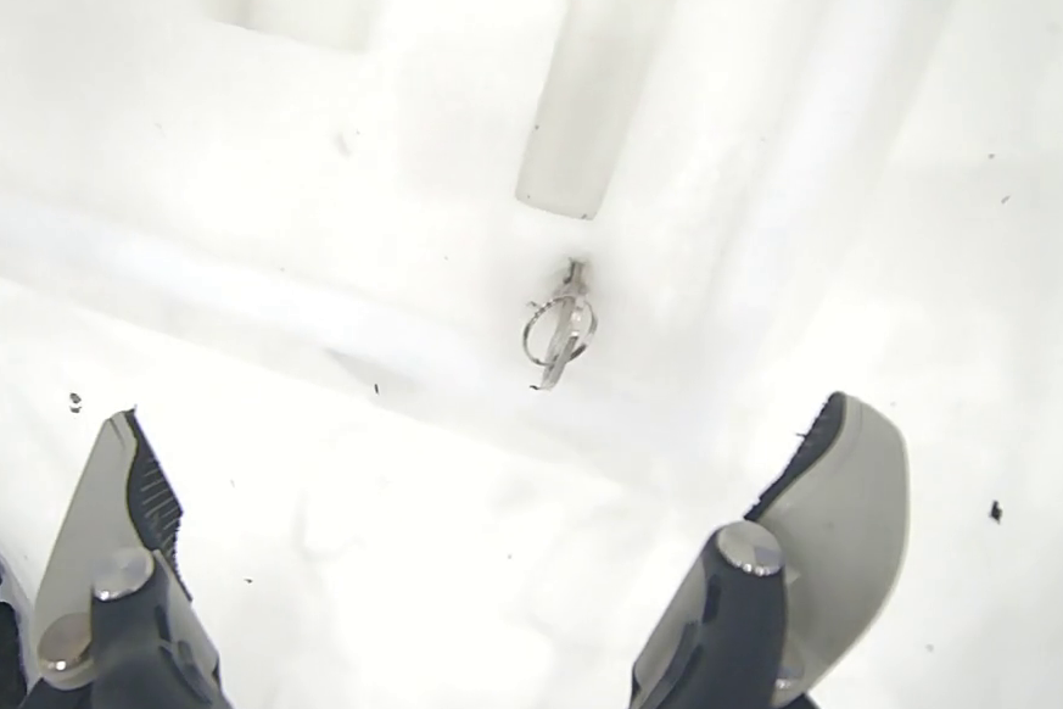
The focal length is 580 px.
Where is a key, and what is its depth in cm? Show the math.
Location: (561, 323)
Edges: (534, 304), (586, 348)
Span in pixels = √((586 − 534)² + (348 − 304)²) = 68 px
Physical span ≈ 1.9 cm
Distance = focal length × physical span / span in pixels = 580 × 1.9 / 68 = 16.2 cm
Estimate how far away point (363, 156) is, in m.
0.16
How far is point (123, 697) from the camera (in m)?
0.07
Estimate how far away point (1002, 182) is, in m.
0.15
